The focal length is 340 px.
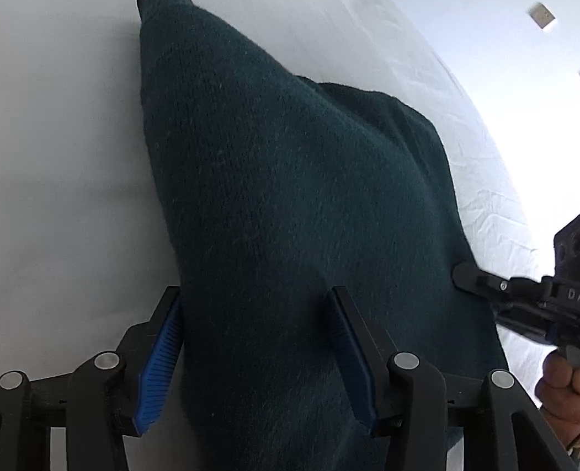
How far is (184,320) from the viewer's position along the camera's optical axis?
0.11 metres

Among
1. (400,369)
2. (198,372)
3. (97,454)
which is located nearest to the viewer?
(97,454)

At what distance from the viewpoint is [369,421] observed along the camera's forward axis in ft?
0.23

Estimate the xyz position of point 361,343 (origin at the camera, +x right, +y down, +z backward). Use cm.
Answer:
(2.1, 3.1, -9.2)

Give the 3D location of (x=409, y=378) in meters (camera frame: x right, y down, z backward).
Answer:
(0.030, 0.036, -0.076)

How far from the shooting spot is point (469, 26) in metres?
1.25

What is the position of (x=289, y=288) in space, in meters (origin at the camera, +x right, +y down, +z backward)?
(0.000, 0.018, -0.116)

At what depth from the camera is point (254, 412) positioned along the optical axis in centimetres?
10.2

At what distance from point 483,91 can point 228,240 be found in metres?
1.65

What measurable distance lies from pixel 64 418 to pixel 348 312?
88mm

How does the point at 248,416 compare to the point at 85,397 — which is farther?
the point at 248,416

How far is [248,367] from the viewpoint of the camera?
0.11m

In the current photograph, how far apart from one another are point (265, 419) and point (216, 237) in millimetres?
65

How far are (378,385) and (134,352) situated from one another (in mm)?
63

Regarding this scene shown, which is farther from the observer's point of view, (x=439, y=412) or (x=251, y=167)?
(x=251, y=167)

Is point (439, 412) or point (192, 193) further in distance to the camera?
point (192, 193)

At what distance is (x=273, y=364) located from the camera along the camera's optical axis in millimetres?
107

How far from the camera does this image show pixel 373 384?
0.08 meters

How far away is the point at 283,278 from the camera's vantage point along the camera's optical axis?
0.12 m

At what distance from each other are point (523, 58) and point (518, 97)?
19.2 cm

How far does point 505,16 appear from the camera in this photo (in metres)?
1.09

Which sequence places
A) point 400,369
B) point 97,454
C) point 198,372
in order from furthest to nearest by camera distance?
point 198,372, point 400,369, point 97,454
